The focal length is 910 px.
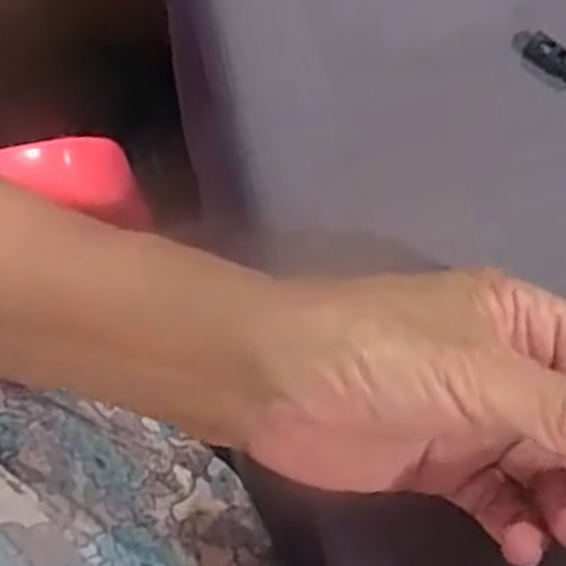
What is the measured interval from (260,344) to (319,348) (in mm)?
17

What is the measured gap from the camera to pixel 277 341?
9.66 inches

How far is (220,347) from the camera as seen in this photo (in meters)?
0.251

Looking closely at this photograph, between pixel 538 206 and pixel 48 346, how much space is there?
0.660 feet

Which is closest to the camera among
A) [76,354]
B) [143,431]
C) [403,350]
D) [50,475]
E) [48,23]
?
[403,350]

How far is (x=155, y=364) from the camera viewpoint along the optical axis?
0.261 meters

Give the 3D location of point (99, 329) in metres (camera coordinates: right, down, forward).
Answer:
(-0.053, 0.013, 0.261)

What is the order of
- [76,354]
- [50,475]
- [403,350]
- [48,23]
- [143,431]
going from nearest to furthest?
[403,350]
[76,354]
[50,475]
[143,431]
[48,23]

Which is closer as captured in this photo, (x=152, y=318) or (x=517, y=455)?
(x=152, y=318)

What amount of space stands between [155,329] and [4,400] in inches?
4.80

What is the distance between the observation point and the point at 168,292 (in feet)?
0.849

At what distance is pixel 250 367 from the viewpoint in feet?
0.815

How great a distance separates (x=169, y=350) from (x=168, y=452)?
0.125m

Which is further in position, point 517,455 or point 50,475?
point 50,475

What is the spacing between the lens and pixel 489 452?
0.930 feet

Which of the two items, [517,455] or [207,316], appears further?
[517,455]

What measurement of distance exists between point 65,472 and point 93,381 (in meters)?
0.075

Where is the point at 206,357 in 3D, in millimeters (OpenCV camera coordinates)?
(-21, 21, 253)

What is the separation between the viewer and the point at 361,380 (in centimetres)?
24.3

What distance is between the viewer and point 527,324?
264mm

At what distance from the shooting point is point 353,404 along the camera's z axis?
0.808ft

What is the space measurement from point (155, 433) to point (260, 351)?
0.463ft

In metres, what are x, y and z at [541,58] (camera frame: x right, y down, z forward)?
(0.096, -0.083, 0.346)
